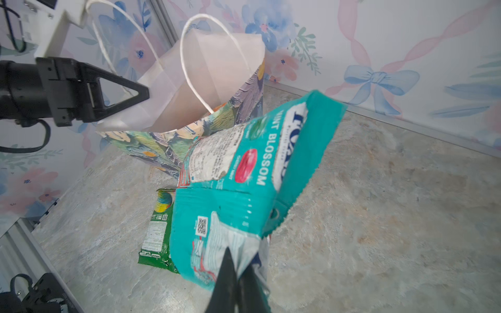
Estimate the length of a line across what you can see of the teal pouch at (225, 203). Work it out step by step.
Physical size: about 12.0 cm
Edge pixels: (182, 275), (286, 103)
Size in the image = sqrt((286 - 182)^2 + (275 - 103)^2) = 201 px
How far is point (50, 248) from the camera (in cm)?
45.8
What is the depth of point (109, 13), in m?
0.510
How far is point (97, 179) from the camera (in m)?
0.525
